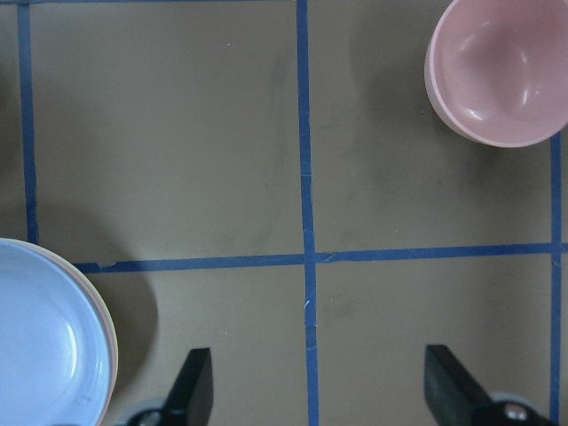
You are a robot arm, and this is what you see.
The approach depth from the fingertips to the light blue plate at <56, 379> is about 192 millimetres.
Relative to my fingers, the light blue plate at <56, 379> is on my left.
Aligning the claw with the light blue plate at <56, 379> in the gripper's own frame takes 216 millimetres left and 112 millimetres down.
